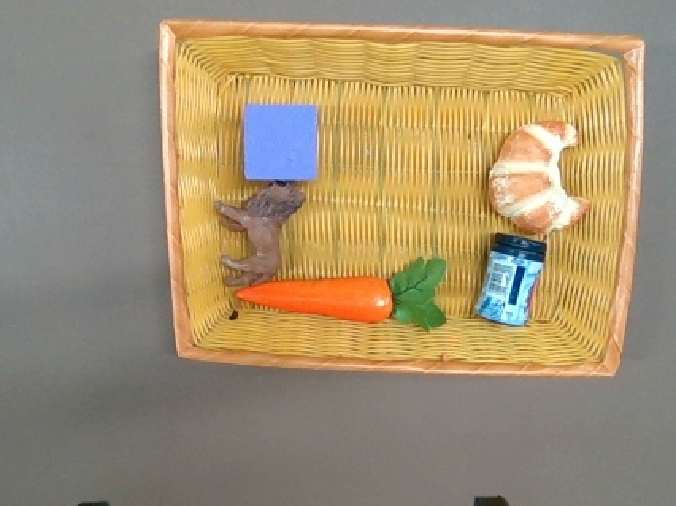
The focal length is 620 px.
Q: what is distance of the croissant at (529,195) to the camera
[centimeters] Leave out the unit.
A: 52.4
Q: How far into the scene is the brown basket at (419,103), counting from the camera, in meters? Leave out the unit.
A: 0.554
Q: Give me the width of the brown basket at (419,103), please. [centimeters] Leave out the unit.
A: 39.2
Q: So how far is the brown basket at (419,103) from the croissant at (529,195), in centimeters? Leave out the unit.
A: 12.9
